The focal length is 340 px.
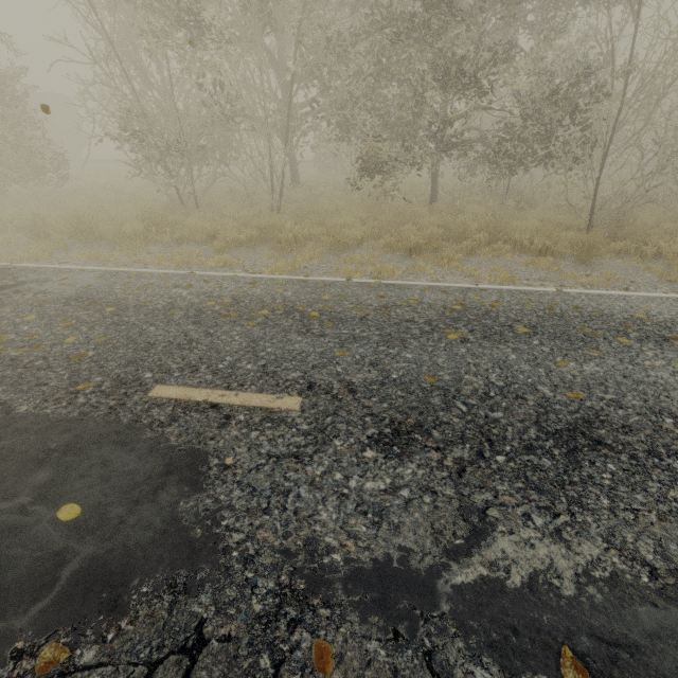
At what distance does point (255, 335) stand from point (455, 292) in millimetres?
3408

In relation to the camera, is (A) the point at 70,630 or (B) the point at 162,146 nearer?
(A) the point at 70,630

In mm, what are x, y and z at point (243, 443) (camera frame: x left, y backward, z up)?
(790, -2793, -860)

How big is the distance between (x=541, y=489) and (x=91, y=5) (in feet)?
43.9

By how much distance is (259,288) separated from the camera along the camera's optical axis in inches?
230

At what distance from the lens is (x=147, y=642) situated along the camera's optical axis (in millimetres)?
1717

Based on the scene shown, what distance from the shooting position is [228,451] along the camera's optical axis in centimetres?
272

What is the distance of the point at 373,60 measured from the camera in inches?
408

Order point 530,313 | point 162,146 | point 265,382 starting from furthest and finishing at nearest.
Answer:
point 162,146, point 530,313, point 265,382

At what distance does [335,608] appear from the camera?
183 cm

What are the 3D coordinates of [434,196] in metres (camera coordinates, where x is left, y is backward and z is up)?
(-3.76, -13.30, 5.59)

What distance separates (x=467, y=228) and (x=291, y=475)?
803 cm

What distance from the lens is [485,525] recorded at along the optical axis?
7.23 feet

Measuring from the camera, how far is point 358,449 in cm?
273

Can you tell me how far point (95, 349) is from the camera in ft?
13.3

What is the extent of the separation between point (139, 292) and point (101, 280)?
3.99 feet

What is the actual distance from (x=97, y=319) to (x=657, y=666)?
6.07 metres

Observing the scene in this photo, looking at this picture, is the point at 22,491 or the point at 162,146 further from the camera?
the point at 162,146

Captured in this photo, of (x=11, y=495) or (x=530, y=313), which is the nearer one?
(x=11, y=495)

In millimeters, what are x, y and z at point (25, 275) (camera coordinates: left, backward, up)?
(5901, -6391, 1188)

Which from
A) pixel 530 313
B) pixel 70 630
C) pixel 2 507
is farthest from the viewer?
pixel 530 313

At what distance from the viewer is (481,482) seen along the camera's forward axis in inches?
97.5
